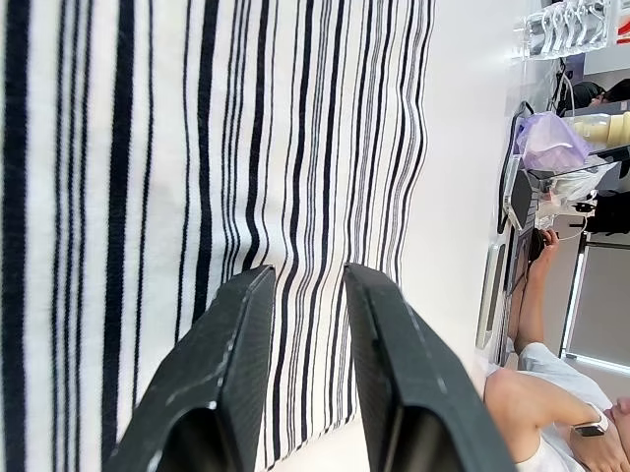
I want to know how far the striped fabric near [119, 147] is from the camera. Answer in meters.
roughly 0.076 meters
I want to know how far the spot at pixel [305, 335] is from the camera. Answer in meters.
roughly 0.142 meters
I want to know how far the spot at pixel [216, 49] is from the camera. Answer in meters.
roughly 0.090 meters
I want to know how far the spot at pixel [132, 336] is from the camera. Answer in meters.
roughly 0.085 meters
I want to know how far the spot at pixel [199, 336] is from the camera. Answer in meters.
roughly 0.064 meters
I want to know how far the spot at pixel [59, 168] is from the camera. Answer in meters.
roughly 0.068 meters
